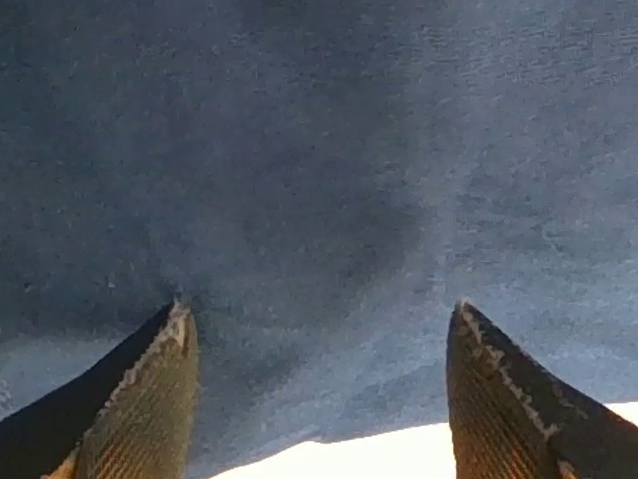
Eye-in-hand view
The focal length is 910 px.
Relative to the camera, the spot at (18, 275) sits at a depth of 5.3 in.
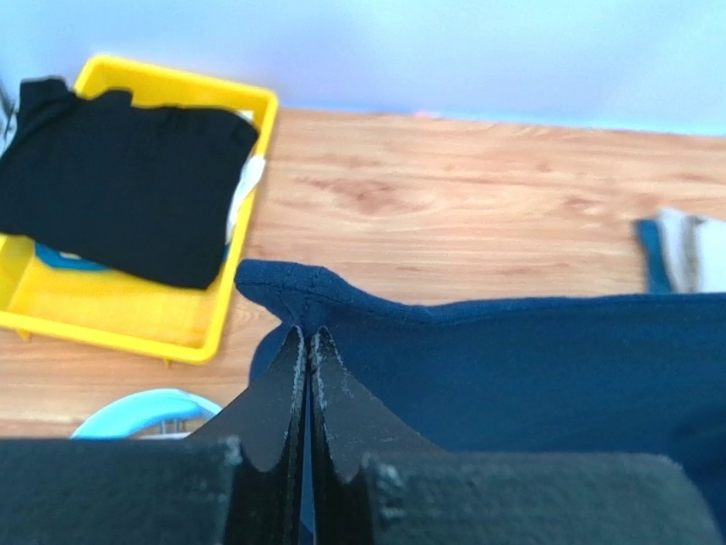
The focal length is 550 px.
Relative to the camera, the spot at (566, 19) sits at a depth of 28.4 in.
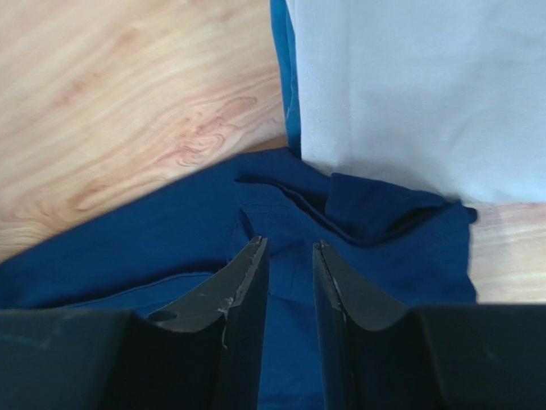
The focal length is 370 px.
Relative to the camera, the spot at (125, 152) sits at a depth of 11.9 in.
